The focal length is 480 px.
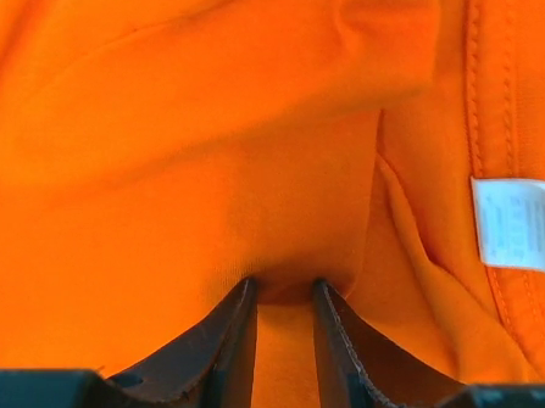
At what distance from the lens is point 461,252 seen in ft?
0.459

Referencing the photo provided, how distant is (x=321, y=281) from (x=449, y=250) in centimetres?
4.0

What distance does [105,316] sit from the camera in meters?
0.156

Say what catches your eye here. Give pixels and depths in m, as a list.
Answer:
- white neck tag (529, 232): 0.134 m

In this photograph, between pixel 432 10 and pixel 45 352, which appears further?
pixel 45 352

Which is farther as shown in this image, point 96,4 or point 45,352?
point 45,352

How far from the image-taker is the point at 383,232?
0.143 meters

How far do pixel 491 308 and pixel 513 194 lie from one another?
0.036 meters

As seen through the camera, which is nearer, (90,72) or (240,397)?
(240,397)

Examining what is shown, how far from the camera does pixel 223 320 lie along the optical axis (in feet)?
0.347

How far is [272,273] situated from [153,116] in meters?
0.058

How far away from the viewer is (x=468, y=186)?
0.135m

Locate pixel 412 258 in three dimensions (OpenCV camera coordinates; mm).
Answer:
(42, 17, 143)

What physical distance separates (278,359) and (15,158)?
0.330 feet

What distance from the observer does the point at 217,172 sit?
0.143 metres

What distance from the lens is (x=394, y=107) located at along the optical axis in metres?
0.133

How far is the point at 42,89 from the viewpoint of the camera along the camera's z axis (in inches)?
5.56

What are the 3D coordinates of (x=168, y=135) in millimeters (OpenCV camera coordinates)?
(-29, -19, 136)
